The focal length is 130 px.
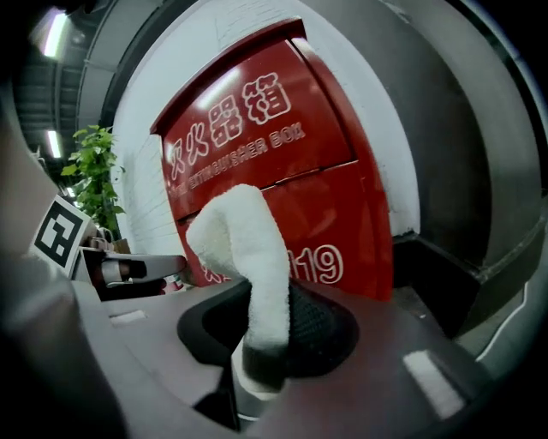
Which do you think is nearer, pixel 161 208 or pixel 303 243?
pixel 303 243

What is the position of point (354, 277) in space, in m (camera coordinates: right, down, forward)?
(0.093, 0.071, 0.126)

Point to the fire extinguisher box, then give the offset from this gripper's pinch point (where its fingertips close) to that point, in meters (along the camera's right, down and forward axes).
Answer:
(282,147), offset (0.018, -0.126, 0.021)

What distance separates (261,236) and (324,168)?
3.52 inches

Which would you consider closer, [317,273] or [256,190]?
[256,190]

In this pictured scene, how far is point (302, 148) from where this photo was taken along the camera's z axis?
121 mm

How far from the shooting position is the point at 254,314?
76 millimetres

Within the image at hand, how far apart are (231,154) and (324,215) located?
13.0 centimetres

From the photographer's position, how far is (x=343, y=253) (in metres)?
0.13

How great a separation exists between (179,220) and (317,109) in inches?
10.91

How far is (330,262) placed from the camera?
0.13 m

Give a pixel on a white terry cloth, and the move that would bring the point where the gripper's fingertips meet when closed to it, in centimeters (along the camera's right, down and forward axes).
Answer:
(244, 249), offset (-1.4, -2.9, -1.5)

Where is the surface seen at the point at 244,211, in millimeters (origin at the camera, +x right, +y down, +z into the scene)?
(-21, -3, 96)

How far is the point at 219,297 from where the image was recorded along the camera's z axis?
0.07 meters

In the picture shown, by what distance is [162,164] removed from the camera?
0.22 metres

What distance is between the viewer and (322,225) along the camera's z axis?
0.13 meters

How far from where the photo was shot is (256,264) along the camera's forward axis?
0.281 feet

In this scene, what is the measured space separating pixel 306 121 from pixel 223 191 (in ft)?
0.43

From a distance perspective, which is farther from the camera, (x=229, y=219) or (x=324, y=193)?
(x=324, y=193)
